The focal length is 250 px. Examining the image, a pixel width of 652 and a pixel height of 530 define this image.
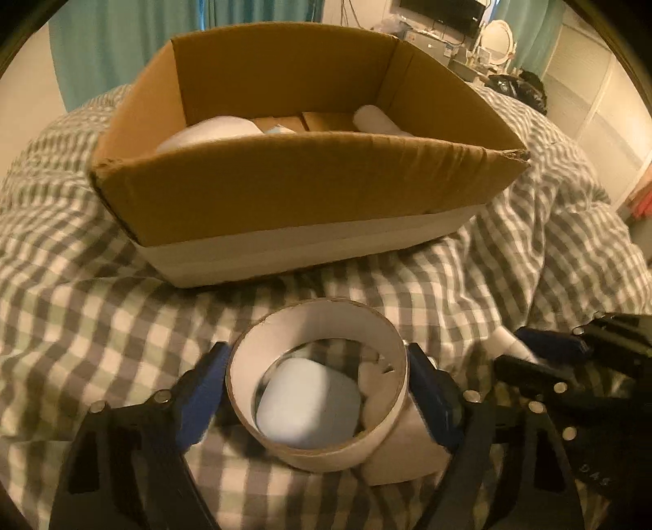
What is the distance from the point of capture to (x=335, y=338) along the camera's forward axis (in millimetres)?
138

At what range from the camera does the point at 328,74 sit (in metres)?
0.192

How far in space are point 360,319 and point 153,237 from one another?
10.2cm

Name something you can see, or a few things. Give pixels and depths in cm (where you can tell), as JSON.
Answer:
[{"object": "cardboard box", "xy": [310, 192], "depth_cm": 8.5}, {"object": "white cardboard ring", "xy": [318, 449]}]

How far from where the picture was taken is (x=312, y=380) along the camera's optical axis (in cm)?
11.7

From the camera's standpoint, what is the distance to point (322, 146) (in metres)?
0.067

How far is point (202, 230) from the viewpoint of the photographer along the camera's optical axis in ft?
0.283

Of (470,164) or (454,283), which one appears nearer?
(470,164)

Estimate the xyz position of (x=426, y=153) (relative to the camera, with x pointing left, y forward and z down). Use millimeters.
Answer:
(-41, 80, -46)

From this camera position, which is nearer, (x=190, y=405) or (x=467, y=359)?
(x=190, y=405)

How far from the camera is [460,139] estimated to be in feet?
0.479

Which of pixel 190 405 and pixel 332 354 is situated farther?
pixel 332 354

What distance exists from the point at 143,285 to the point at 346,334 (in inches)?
4.48

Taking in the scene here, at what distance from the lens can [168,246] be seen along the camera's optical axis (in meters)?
0.087

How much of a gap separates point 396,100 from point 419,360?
0.772 feet

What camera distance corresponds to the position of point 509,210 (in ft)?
0.593

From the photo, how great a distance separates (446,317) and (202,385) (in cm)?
15.0

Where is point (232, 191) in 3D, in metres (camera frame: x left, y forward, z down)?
(0.028, 0.073, -0.027)
